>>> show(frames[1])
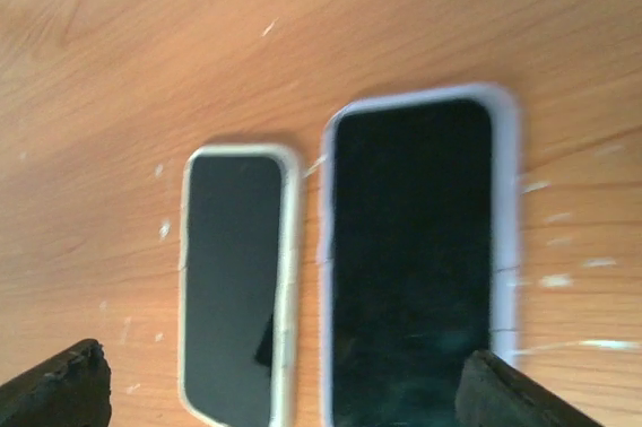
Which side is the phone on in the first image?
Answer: right
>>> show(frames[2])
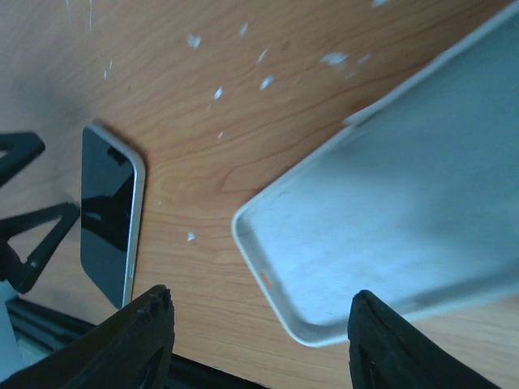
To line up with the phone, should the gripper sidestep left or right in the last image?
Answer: left
